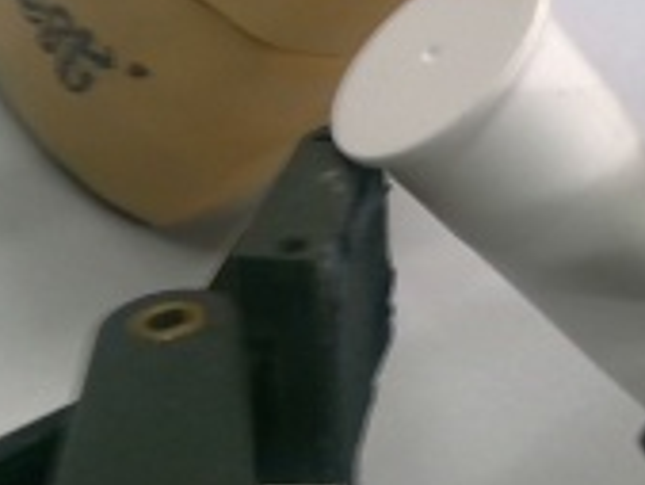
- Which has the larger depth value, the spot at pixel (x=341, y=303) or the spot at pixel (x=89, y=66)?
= spot at pixel (x=89, y=66)
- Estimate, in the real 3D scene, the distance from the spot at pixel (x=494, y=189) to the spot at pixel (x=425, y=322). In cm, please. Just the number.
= 11.4
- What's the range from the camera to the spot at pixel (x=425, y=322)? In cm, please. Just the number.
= 19.5
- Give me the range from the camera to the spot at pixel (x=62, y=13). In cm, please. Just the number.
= 14.0
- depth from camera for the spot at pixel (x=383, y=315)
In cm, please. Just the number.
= 9.6
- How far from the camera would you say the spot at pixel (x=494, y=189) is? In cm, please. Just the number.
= 8.4
